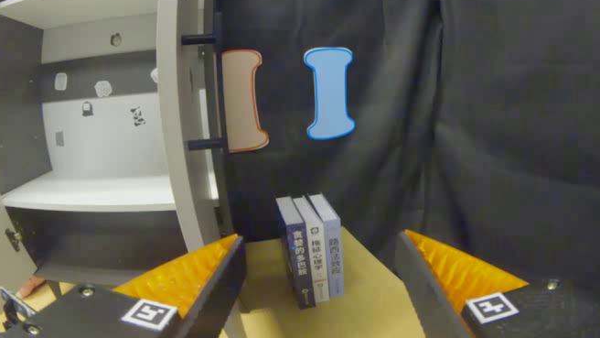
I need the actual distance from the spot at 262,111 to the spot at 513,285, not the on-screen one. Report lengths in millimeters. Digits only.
744

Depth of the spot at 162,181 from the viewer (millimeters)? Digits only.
615

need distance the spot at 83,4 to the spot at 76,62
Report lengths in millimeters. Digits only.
204

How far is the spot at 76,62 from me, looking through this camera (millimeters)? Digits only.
520

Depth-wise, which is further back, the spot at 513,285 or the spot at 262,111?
spot at 262,111

